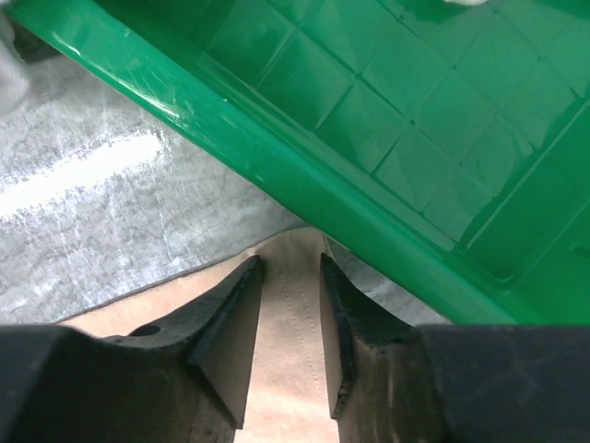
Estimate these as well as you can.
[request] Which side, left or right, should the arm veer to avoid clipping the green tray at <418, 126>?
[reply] Left.
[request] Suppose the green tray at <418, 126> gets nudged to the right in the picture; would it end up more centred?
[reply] No.
